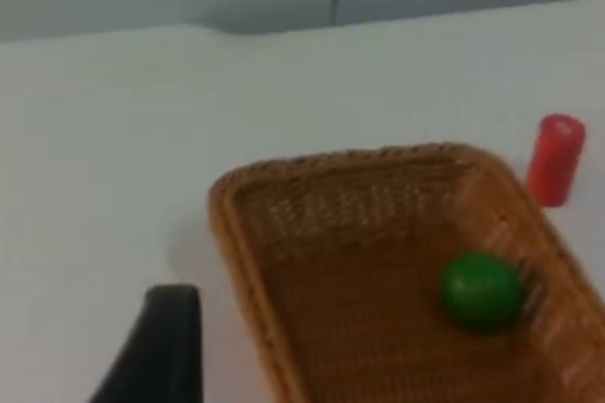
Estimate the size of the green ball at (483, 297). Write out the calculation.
True size ≈ 4.4 cm
Edges: (483, 252), (483, 331)
Apparent size = 331 − 252 = 79 px
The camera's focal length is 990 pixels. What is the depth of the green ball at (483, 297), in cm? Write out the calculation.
Distance from the camera = focal length × true size / apparent size = 990 × 4.4 / 79 = 55.1 cm
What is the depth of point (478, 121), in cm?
76.6
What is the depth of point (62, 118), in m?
0.769
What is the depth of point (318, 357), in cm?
56.1
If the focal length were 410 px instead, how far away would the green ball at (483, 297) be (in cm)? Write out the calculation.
Distance from the camera = focal length × true size / apparent size = 410 × 4.4 / 79 = 22.8 cm
